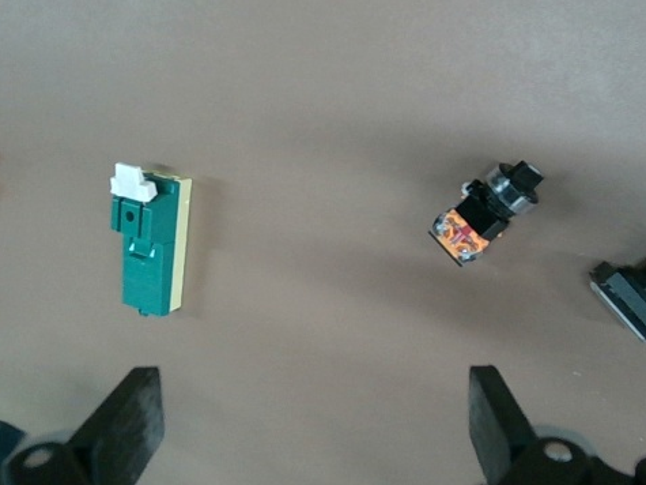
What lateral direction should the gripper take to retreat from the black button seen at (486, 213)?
left
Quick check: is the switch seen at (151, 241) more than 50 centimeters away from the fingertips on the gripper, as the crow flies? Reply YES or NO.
NO
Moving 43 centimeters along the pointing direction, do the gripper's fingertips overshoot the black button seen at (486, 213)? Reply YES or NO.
YES
